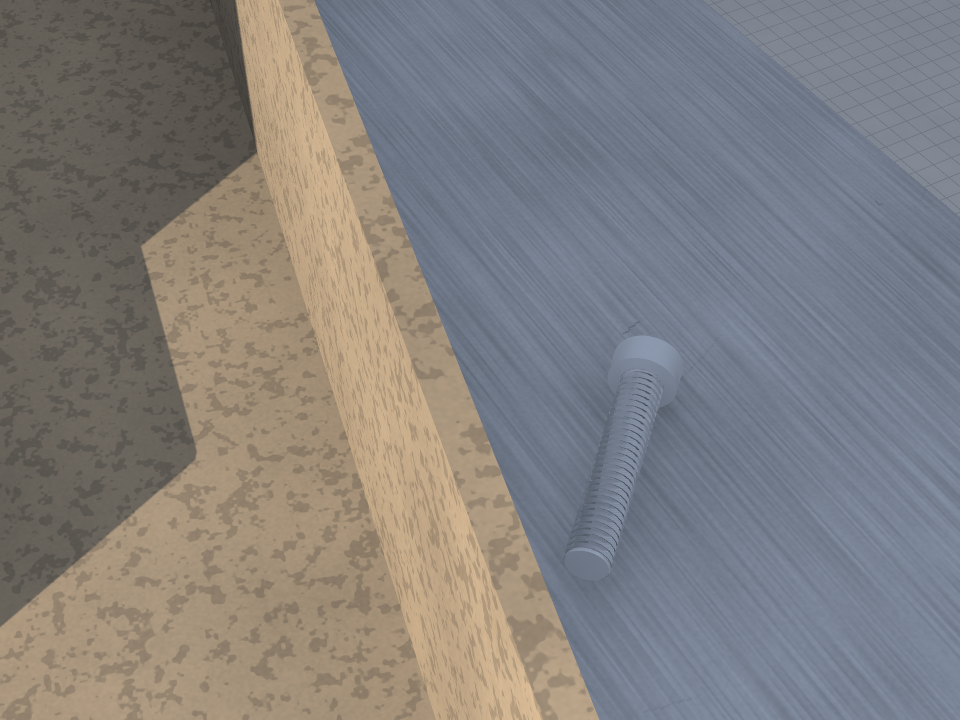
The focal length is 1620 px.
* **the point at <258, 540> → the point at <50, 171> length (inches):** 4
* **real distance the point at <710, 412> to the point at <486, 445> (inches):** 4
* **the point at <50, 171> distance from lens (inches):** 13
* **extra depth of the point at <31, 493> over the point at <486, 445> (inches):** 4
* **camera-nearest of the point at <710, 412> and the point at <543, 689>:** point at <543, 689>
